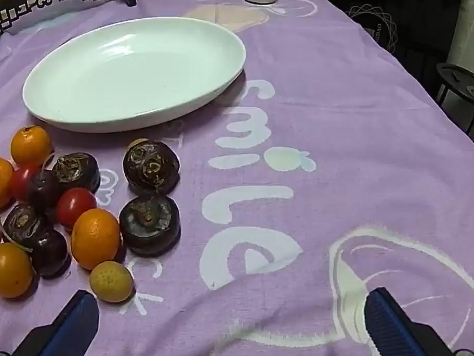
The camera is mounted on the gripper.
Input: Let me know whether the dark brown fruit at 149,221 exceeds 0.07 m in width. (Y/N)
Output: N
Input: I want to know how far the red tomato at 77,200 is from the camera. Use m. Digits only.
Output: 0.201
